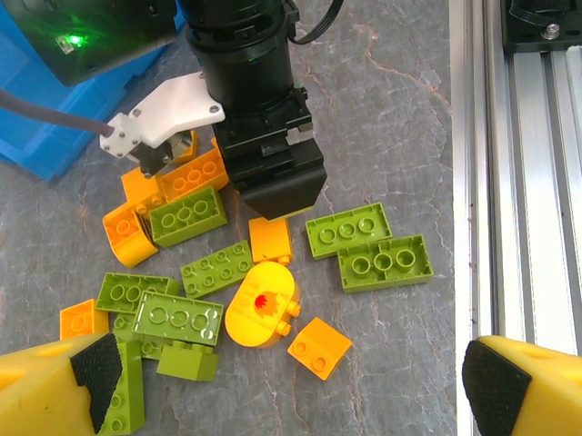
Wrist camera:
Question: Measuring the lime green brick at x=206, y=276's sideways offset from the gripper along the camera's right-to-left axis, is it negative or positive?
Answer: positive

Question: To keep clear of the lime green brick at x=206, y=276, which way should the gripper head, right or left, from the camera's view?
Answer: right

